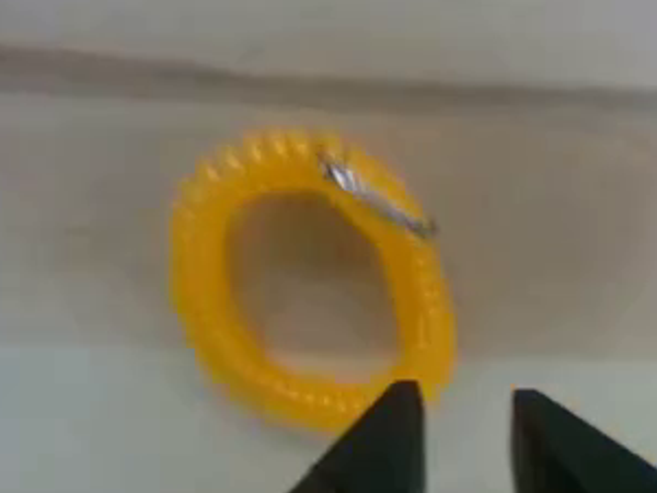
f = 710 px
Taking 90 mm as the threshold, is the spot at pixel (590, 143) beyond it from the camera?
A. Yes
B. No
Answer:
A
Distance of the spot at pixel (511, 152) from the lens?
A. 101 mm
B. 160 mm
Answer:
B
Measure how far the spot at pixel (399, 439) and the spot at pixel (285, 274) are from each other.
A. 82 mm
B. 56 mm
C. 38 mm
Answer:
A
